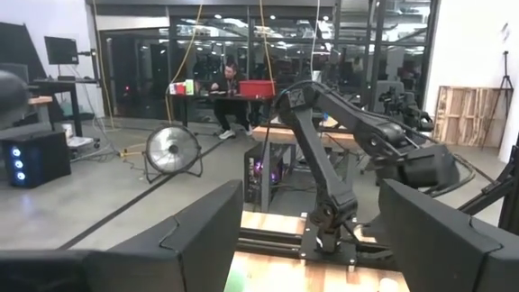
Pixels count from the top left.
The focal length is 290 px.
Where along the depth axis is the white cap, counting from the camera, in inches?
Answer:
about 18.0 inches
Do I correct left or right to get aligned with the white cap?
Answer:
right
Does pointing the jaws straight at the white cap require an upward or a downward shift in the gripper camera image?
Answer:
down
